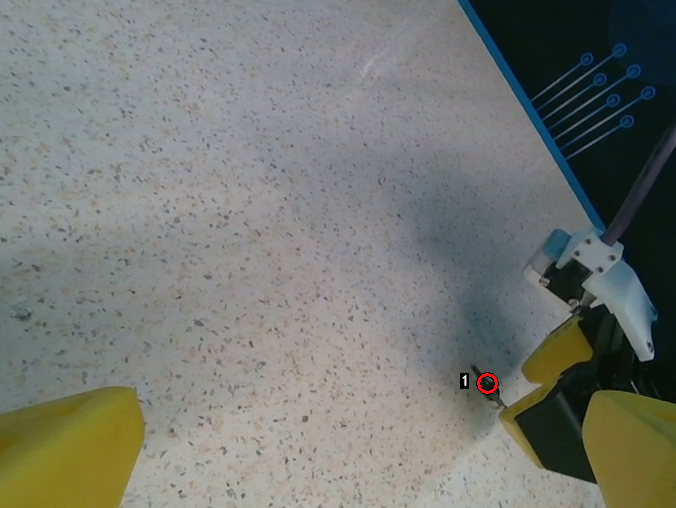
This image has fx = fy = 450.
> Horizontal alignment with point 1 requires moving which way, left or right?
Right
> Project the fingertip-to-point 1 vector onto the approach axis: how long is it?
18.7 cm
